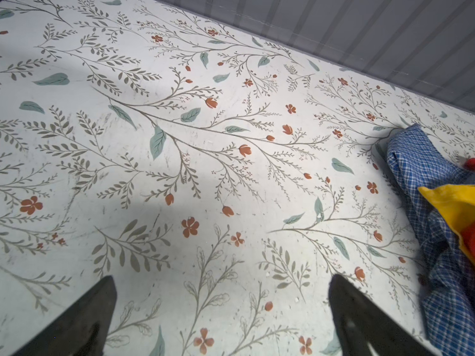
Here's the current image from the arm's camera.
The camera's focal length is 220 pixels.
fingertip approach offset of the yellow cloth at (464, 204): 110 mm
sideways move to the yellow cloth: 245 mm to the right
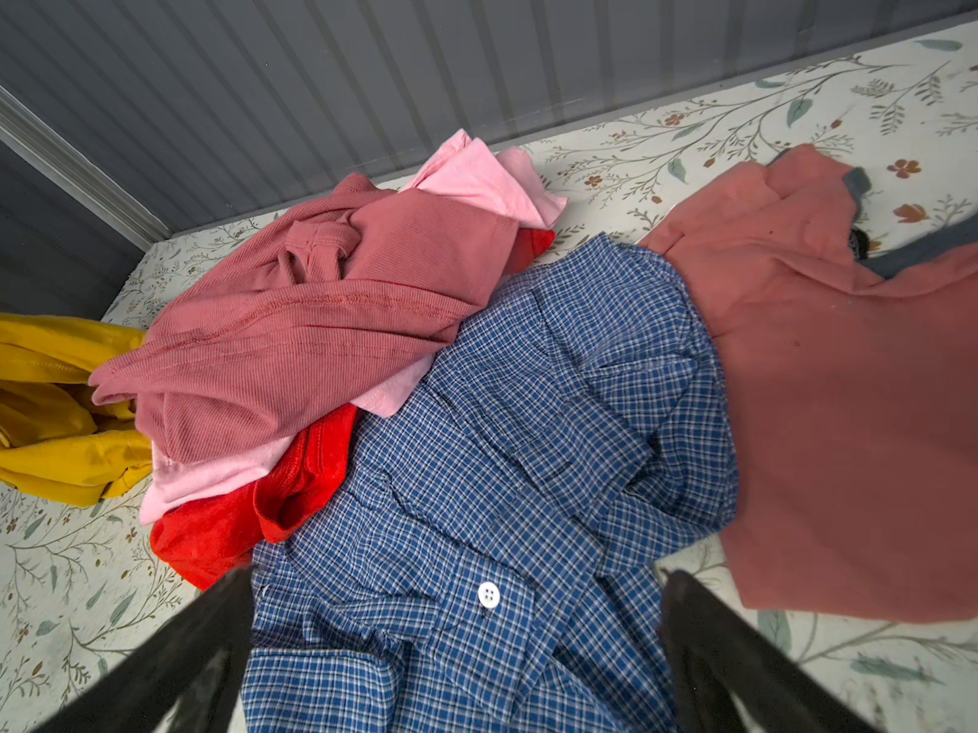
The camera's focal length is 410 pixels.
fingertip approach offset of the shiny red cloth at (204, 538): 136 mm
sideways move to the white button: 19 mm to the right
